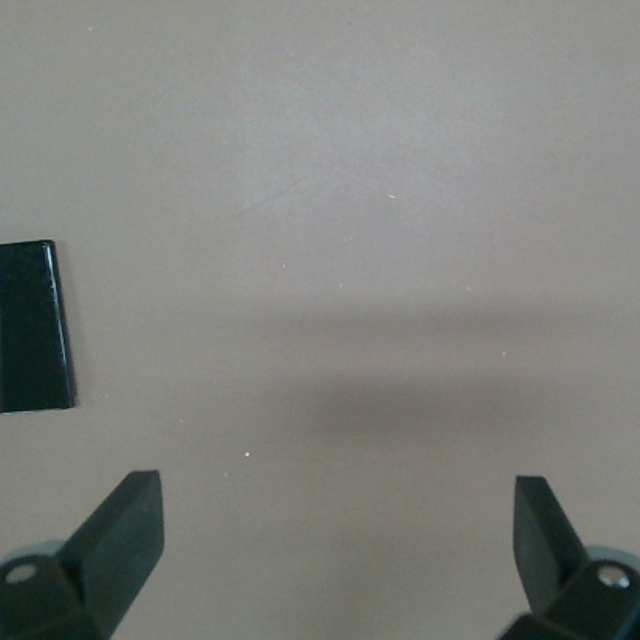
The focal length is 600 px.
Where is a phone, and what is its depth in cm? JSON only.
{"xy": [31, 373], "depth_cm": 55.2}
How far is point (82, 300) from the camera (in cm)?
55.0
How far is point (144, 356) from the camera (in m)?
0.56
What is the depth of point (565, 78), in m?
0.53
